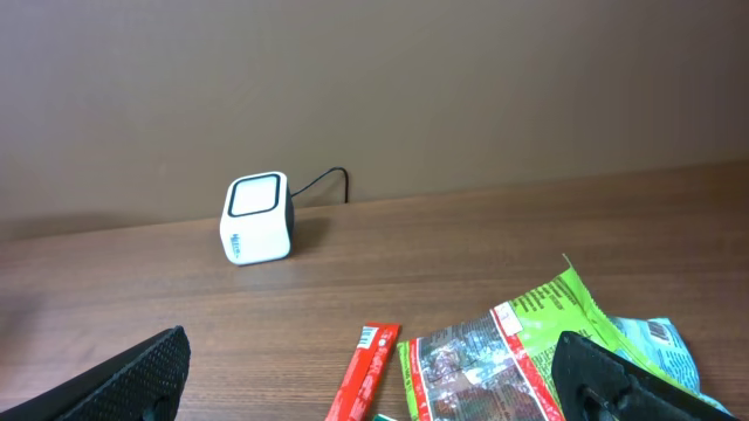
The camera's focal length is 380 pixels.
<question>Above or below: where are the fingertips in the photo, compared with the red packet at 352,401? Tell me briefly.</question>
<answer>The fingertips appear above the red packet at 352,401 in the photo.</answer>
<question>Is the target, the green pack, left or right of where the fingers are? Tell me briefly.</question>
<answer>Looks like right.</answer>
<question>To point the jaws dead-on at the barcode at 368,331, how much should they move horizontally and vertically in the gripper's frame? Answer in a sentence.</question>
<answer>Move the gripper 4 millimeters left and 182 millimeters down.</answer>
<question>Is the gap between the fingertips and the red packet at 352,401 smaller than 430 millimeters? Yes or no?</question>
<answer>yes</answer>
